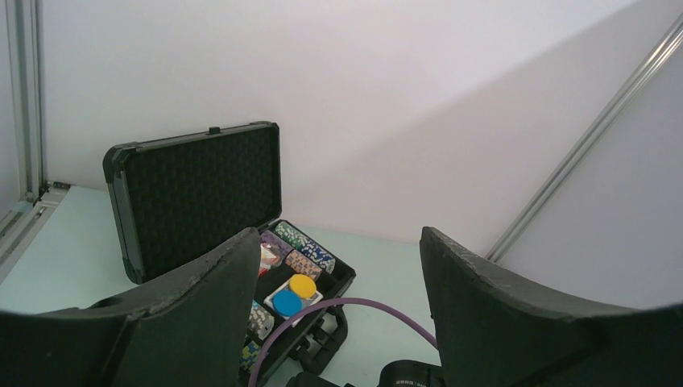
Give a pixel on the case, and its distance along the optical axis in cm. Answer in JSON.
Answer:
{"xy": [201, 193], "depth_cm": 58.7}

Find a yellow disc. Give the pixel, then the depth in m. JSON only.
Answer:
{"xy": [304, 285], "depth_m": 0.622}

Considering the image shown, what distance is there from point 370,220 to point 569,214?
53.7cm

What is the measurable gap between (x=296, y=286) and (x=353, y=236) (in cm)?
33.3

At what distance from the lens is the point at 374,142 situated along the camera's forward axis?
0.790 meters

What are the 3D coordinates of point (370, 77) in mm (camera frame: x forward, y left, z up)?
(702, -54, 237)

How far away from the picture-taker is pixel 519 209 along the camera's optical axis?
3.362ft

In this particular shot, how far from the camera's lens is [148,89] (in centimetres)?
62.8

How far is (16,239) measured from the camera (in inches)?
22.42

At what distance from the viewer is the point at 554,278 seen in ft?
3.049

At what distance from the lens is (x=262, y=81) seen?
2.170 feet

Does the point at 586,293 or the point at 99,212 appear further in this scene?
the point at 586,293

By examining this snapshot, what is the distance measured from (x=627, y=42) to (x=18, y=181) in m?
1.286

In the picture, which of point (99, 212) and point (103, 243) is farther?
point (99, 212)

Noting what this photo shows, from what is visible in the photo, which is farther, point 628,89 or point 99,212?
point 628,89

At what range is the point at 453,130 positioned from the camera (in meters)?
0.816

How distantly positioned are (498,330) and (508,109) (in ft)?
2.799

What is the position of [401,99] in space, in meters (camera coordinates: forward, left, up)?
(0.743, -0.125, 0.205)

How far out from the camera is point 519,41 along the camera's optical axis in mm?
721
